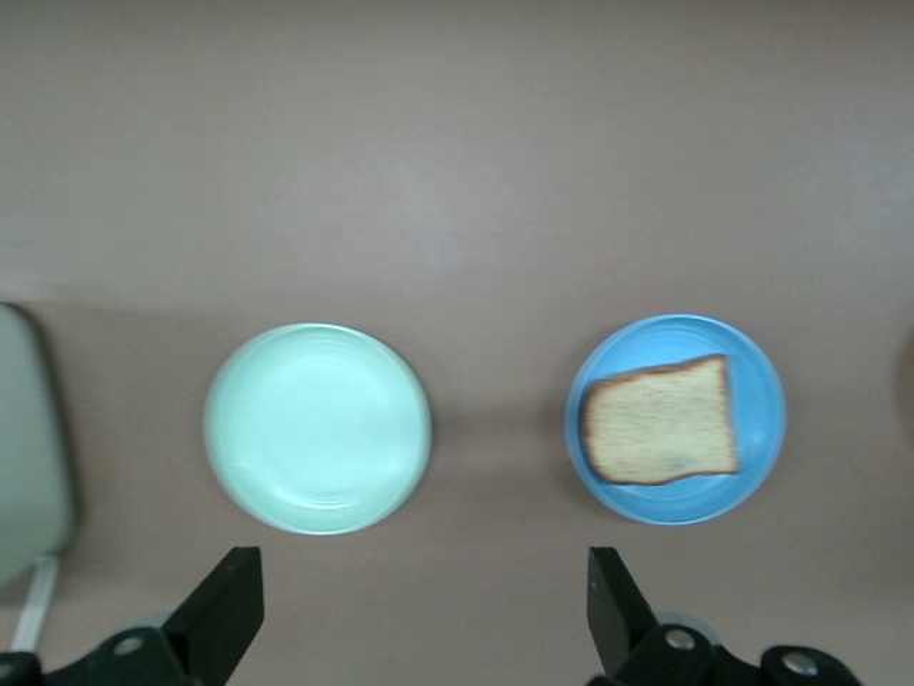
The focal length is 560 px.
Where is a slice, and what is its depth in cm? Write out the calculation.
Location: (654, 422)
Edge pixels: (584, 434), (731, 413)
Span in the image = √((731 - 584)² + (434 - 413)²) = 148 px
True span ≈ 13.5 cm
Depth = focal length × true span / span in the image = 560 × 13.5 / 148 = 51.1 cm
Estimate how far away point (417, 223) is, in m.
0.512
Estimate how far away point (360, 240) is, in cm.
51.3
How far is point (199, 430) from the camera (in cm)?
53.3
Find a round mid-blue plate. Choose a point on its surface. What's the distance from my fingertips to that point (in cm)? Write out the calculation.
Where the fingertips would meet: pixel (426, 558), depth ≈ 16.4 cm
Round mid-blue plate: pixel (667, 339), depth ≈ 51.8 cm
Forward = object depth - fingertip depth = 51.8 - 16.4 = 35.4 cm
Right of the fingertips ≈ 20.4 cm
Down from the fingertips ≈ -7.1 cm
Distance = √(forward² + right² + down²) = √(35.4² + 20.4² + (-7.1)²) = 41.5 cm
